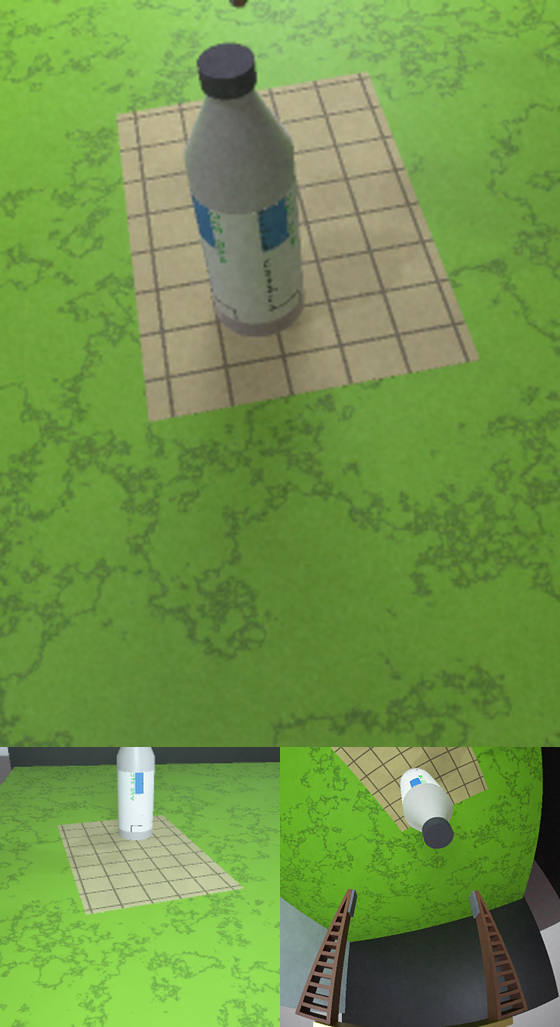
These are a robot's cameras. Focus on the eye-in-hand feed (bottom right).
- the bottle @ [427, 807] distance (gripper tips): 4 inches
